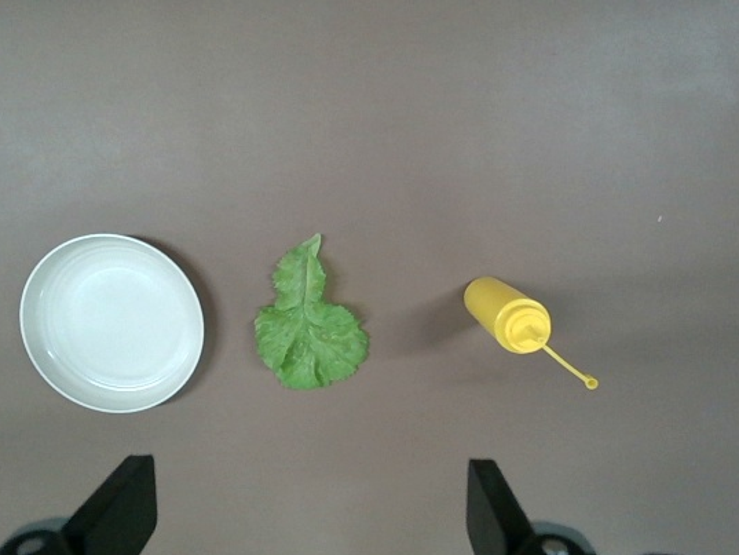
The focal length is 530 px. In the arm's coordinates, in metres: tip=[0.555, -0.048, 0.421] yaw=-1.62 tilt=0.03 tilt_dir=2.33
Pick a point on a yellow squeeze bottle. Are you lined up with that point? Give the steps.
Yellow squeeze bottle: pixel (518, 320)
Going straight down, the gripper lands at: (345, 279)
Gap right in the image ~ 0.145 m
Gap up in the image ~ -0.014 m
Image right, in the arm's axes = (cos(yaw), sin(yaw)) = (cos(-1.62), sin(-1.62)) = (-0.049, -0.999)
Image up, in the arm's axes = (-sin(yaw), cos(yaw)) = (0.999, -0.049)
Move = gap right * image right + gap up * image up = 0.145 * (-0.049, -0.999) + (-0.014) * (0.999, -0.049) = (-0.021, -0.144) m
Goal = tip + move = (0.555, -0.048) + (-0.021, -0.144) = (0.534, -0.192) m
Distance to move = sqrt((-0.021)**2 + (-0.144)**2) = 0.146 m
Lined up (within 0.02 m)? 0.146 >= 0.02, so no
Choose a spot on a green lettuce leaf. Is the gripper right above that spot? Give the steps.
Green lettuce leaf: pixel (313, 343)
Going straight down, the gripper lands at: (345, 279)
Gap right in the image ~ -0.035 m
Gap up in the image ~ -0.068 m
Image right, in the arm's axes = (cos(yaw), sin(yaw)) = (cos(-1.62), sin(-1.62)) = (-0.049, -0.999)
Image up, in the arm's axes = (-sin(yaw), cos(yaw)) = (0.999, -0.049)
Move = gap right * image right + gap up * image up = -0.035 * (-0.049, -0.999) + (-0.068) * (0.999, -0.049) = (-0.066, 0.038) m
Goal = tip + move = (0.555, -0.048) + (-0.066, 0.038) = (0.489, -0.010) m
Distance to move = sqrt((-0.066)**2 + 0.038**2) = 0.076 m
Lined up (within 0.02 m)? 0.076 >= 0.02, so no
